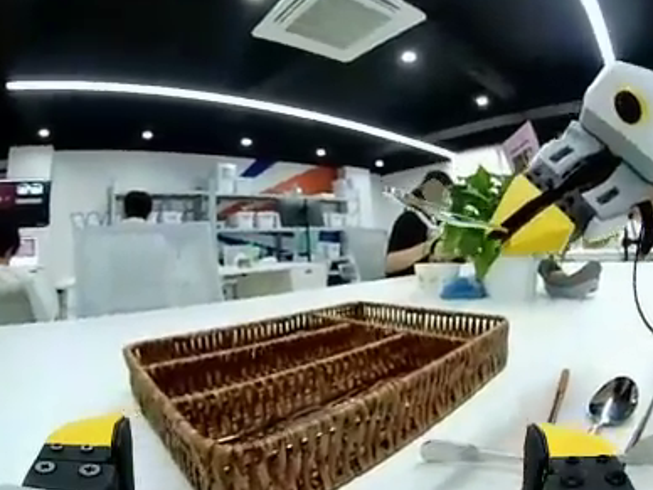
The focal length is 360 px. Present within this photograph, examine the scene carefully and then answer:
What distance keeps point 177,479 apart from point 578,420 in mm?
275

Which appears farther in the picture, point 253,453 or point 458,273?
point 458,273

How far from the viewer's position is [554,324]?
0.460m

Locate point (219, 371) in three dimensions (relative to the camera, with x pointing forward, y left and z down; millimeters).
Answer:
(300, 98, 115)

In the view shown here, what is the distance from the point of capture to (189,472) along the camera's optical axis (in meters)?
0.161

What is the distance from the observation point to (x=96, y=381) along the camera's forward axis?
33.3cm

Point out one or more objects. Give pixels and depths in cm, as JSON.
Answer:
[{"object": "spoon", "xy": [611, 401], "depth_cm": 18.6}, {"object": "tray", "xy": [297, 399], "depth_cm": 25.8}]

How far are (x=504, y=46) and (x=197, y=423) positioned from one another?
320.4 centimetres

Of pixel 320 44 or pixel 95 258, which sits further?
pixel 320 44

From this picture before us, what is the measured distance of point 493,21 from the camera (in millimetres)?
2061

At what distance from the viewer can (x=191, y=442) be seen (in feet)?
0.477

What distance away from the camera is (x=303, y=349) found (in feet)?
1.203

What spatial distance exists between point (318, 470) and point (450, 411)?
13.4 cm

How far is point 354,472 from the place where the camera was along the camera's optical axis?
0.585ft

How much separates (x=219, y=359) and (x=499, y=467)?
0.245 meters

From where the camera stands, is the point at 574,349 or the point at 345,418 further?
the point at 574,349

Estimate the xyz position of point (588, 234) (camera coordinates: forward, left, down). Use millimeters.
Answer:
(177, -162, -7)

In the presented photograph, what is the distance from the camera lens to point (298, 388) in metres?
0.260
